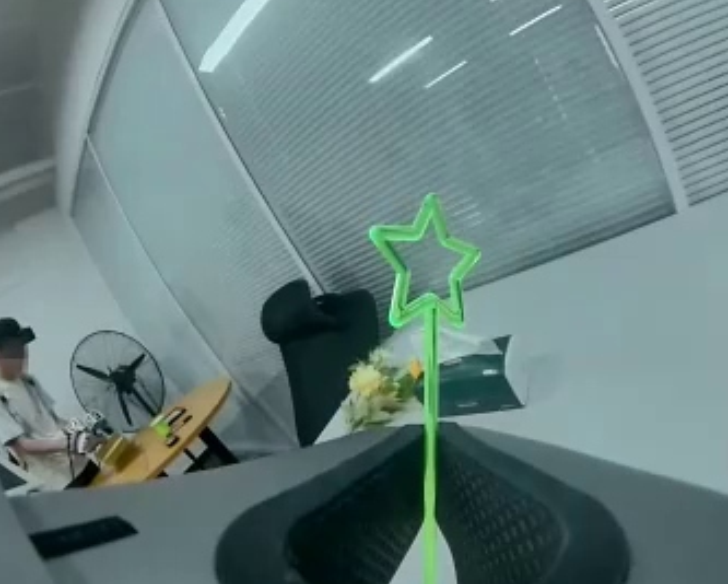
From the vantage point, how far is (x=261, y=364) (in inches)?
66.04

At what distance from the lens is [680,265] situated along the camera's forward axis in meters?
0.39

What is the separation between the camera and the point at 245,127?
1003 millimetres

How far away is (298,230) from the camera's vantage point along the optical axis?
1095mm

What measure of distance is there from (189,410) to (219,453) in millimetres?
338

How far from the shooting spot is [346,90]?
0.78m

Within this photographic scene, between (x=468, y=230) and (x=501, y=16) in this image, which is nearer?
(x=501, y=16)

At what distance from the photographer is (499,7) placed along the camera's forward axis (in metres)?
0.51

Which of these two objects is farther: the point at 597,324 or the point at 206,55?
the point at 206,55

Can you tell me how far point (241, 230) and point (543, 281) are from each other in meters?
1.06

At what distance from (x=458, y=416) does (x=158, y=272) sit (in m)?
1.88

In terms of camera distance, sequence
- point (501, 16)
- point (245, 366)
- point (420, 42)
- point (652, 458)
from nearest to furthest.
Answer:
point (652, 458)
point (501, 16)
point (420, 42)
point (245, 366)

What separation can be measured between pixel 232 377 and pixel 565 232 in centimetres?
187.5

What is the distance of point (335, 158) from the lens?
895 millimetres

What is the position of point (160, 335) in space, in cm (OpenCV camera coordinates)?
(-143.8, 31.8, 224.4)

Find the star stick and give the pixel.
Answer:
(429, 342)

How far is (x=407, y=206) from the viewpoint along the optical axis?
2.808 ft

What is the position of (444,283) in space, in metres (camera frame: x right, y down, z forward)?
(0.227, -0.023, 0.911)
